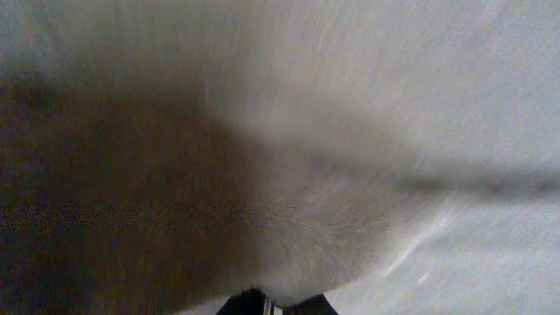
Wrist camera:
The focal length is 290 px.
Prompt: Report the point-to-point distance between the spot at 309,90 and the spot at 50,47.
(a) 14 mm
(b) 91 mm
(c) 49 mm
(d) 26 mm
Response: b

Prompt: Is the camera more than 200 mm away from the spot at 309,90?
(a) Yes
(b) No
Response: b

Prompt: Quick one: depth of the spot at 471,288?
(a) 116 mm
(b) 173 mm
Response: b

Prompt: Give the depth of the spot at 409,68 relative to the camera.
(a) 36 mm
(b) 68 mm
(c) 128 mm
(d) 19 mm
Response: c

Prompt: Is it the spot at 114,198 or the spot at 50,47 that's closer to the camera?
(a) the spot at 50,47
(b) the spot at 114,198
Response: a

